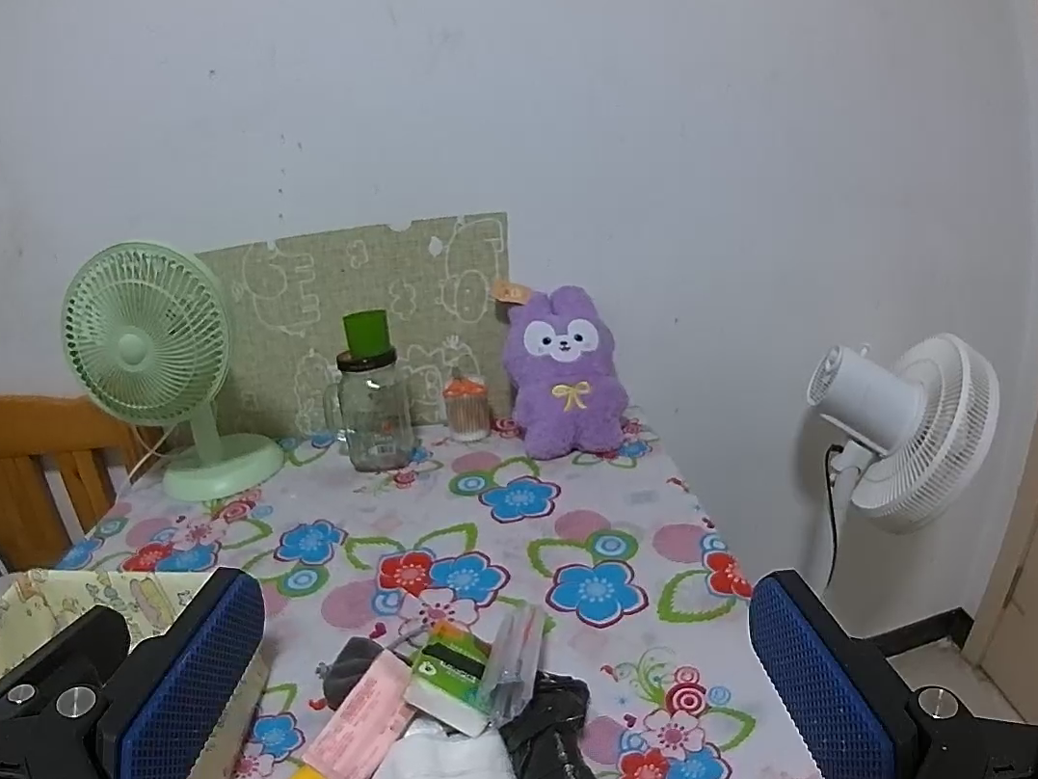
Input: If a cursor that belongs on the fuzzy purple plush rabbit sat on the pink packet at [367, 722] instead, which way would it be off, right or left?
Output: Left.
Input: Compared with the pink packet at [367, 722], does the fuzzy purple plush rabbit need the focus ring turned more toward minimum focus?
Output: No.
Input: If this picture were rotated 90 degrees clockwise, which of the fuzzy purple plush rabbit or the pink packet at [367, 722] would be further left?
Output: The pink packet.
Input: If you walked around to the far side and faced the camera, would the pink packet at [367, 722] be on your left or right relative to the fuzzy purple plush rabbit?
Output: Right.
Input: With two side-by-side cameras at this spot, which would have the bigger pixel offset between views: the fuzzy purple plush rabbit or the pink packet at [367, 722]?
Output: The pink packet.
